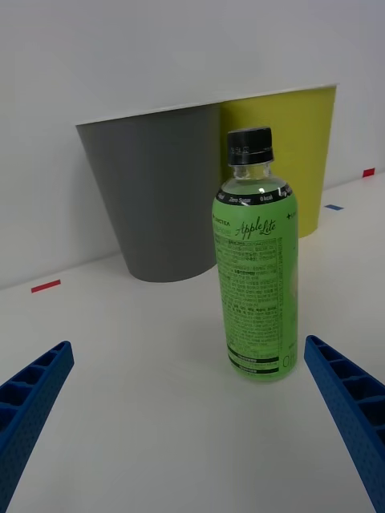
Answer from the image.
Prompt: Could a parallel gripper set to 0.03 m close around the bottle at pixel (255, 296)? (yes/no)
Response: no

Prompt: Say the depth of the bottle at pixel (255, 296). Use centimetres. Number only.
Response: 23.4

